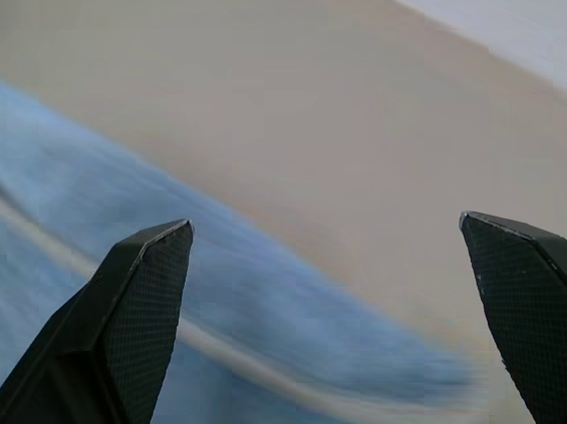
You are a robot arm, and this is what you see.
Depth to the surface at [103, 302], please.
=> Approximately 6 cm
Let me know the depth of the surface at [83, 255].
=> Approximately 16 cm
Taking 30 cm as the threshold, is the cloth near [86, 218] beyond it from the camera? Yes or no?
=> No
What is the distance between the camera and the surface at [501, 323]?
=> Approximately 9 cm
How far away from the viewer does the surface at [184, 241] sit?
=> Approximately 10 cm
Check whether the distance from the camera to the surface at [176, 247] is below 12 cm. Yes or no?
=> Yes
